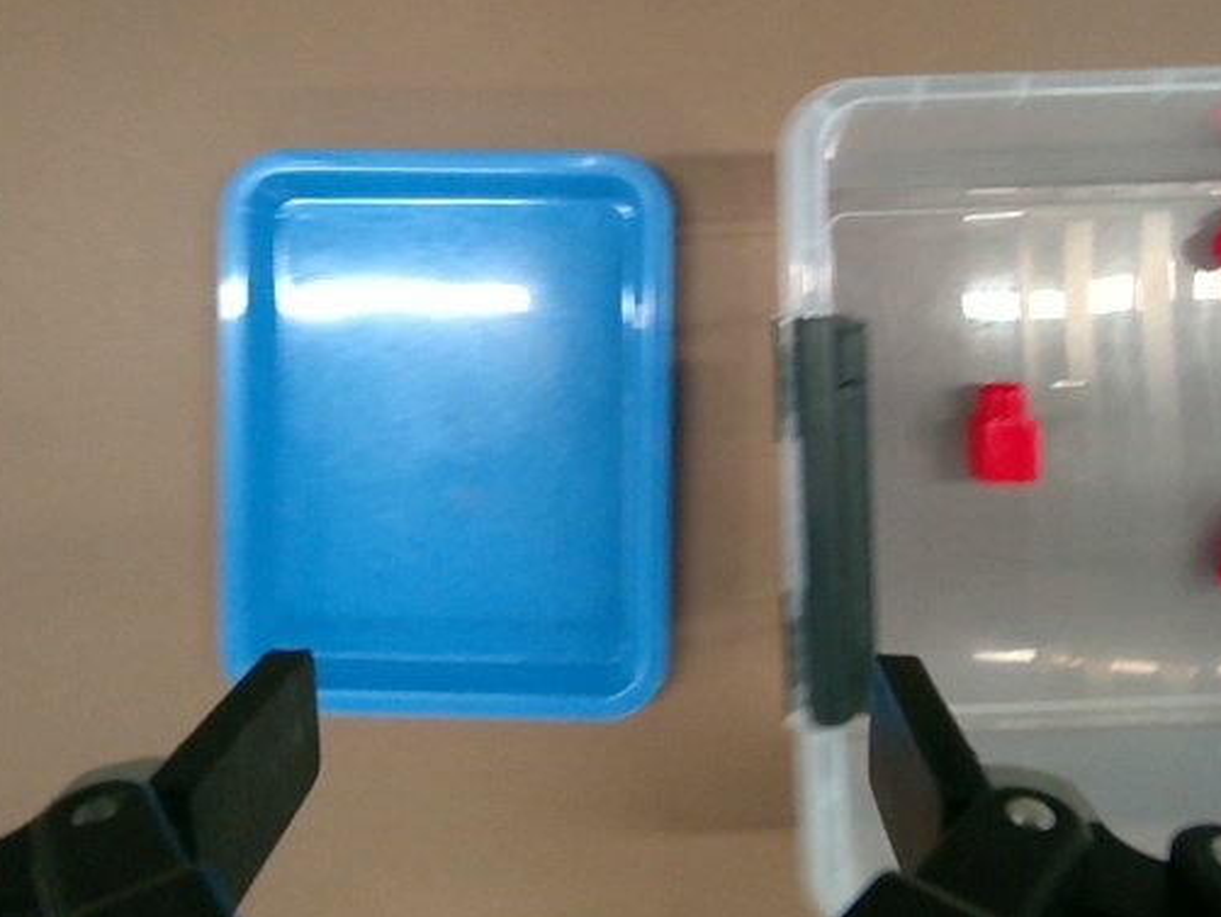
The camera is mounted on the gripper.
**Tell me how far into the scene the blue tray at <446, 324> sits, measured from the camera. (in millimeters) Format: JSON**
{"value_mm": 577}

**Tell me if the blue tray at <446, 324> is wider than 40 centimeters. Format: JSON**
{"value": false}

